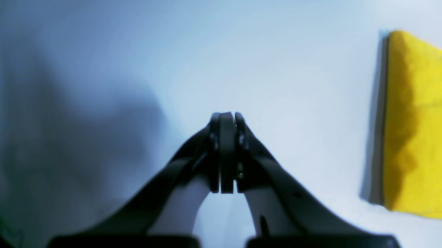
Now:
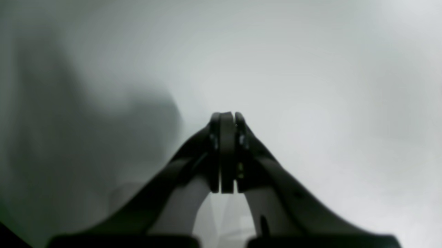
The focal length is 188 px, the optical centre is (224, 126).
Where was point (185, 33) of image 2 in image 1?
[134, 50]
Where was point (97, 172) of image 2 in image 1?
[48, 178]
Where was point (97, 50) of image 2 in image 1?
[53, 64]
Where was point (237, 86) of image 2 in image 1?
[178, 97]
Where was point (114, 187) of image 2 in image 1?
[63, 192]
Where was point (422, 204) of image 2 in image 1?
[326, 194]
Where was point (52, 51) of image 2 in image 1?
[9, 65]
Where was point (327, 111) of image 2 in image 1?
[252, 118]
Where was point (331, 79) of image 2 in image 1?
[256, 90]
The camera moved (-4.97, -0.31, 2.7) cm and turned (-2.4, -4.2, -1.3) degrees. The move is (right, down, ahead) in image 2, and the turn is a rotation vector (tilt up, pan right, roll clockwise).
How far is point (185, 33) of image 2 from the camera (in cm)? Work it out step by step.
In image 1: (134, 50)
Lens distortion: small
With the camera's turn undone = (134, 50) rotated by (2.4, 4.2, 1.3) degrees = (151, 41)
Disparity in x = 151 - 185 = -34 px
Pixels from centre = 151 - 224 = -73 px
Depth = (focal length × move right - pixels from centre × move ahead) / disparity = (188 × (-4.97) - (-73) × 2.7) / (-34) = (-934.36 - (-197.1)) / (-34) = -737.26 / (-34) = 21.7 cm
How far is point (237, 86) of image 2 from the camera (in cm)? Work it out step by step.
In image 1: (178, 97)
Lens distortion: small
With the camera's turn undone = (178, 97) rotated by (2.4, 4.2, 1.3) degrees = (193, 88)
Disparity in x = 193 - 237 = -44 px
Pixels from centre = 193 - 224 = -31 px
Depth = (focal length × move right - pixels from centre × move ahead) / disparity = (188 × (-4.97) - (-31) × 2.7) / (-44) = (-934.36 - (-83.7)) / (-44) = -850.66 / (-44) = 19.3 cm
